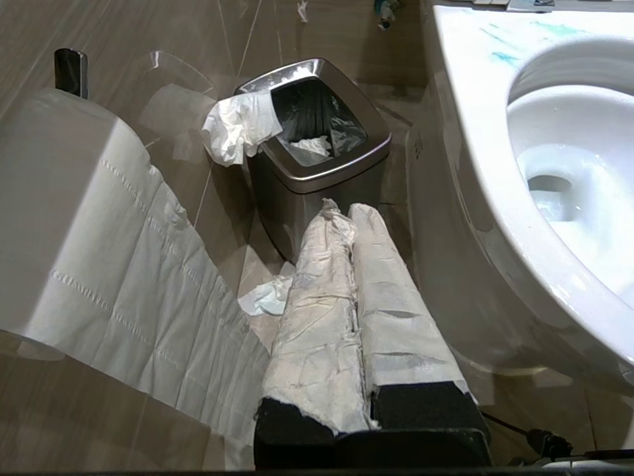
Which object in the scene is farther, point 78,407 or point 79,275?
point 78,407

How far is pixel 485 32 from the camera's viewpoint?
20.96 inches

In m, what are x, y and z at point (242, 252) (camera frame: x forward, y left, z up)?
(0.849, 0.149, -0.031)

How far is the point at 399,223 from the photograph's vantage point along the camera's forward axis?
0.924 meters

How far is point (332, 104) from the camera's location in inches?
27.21

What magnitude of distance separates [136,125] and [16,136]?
0.235 meters

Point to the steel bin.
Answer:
(317,151)

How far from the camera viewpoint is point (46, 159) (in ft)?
0.544

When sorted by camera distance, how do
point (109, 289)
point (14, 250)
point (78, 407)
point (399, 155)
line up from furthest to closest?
point (399, 155)
point (78, 407)
point (109, 289)
point (14, 250)

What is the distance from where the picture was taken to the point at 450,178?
51.9cm

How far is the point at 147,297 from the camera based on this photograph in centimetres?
21.9

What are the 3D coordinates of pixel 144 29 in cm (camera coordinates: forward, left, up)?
(38.6, 15.7, 18.9)

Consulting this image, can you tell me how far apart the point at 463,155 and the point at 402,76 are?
0.730 metres

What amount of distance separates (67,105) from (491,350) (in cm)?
72.4

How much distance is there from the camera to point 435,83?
53.8 centimetres

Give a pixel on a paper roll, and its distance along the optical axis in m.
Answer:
(26, 217), 0.153 m

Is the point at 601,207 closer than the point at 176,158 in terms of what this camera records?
No

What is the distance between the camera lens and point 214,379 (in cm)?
34.5

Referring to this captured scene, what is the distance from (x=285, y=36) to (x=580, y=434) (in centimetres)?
101.2
